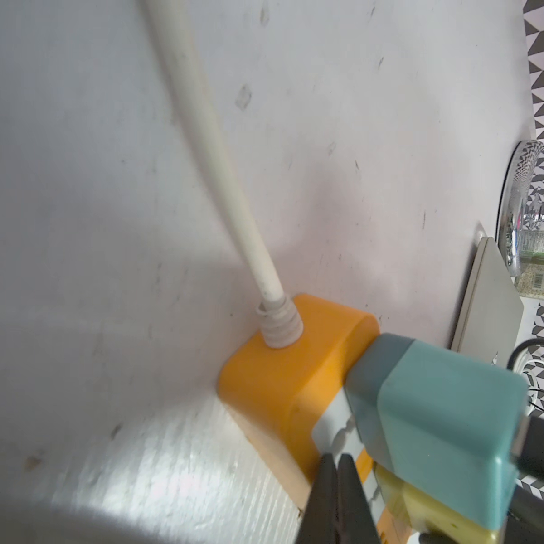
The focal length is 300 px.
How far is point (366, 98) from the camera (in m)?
0.140
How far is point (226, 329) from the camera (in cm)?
10.2
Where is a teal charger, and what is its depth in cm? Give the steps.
Pixel: (437, 405)
Edges: (413, 485), (457, 353)
Apparent size = √((457 − 413)² + (485 − 353)²) = 139 px
True size ≈ 4.4 cm
Distance from the camera = focal length × true size ÷ apparent size = 300 × 4.4 ÷ 139 = 9.5 cm
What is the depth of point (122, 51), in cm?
6.7
